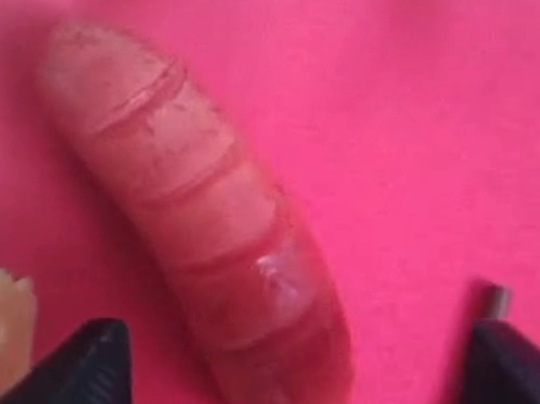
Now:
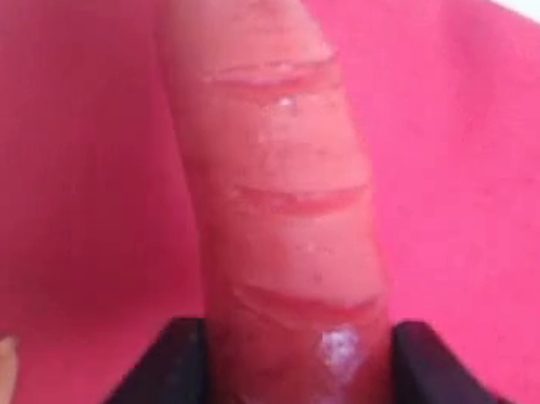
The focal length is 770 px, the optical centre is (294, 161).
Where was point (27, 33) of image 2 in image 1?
[17, 15]
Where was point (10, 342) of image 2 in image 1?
[25, 280]
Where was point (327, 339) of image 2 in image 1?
moved
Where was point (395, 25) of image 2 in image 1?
out of view
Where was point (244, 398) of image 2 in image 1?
on the gripper
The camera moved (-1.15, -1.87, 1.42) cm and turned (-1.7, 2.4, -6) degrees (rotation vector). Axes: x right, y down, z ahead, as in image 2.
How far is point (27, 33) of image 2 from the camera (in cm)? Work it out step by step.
Match in image 1: (17, 15)
Lens distortion: small
With the camera's turn undone = (17, 15) rotated by (1.7, -2.4, 6) degrees = (-3, -42)
Disparity in y = -42 - 33 = -75 px
Pixels from centre = -42 - 161 = -203 px
Depth = (focal length · move down - pixels from centre · move ahead) / disparity = (770 · (-1.87) - (-203) · 1.42) / (-75) = (-1439.9 - (-288.26)) / (-75) = -1151.64 / (-75) = 15.4 cm
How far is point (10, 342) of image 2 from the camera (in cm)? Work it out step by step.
Match in image 1: (25, 280)
Lens distortion: small
With the camera's turn undone = (25, 280) rotated by (1.7, -2.4, 6) degrees = (-21, 228)
Disparity in y = 228 - 342 = -114 px
Pixels from centre = 228 - 161 = 67 px
Depth = (focal length · move down - pixels from centre · move ahead) / disparity = (770 · (-1.87) - 67 · 1.42) / (-114) = (-1439.9 - 95.14) / (-114) = -1535.04 / (-114) = 13.5 cm
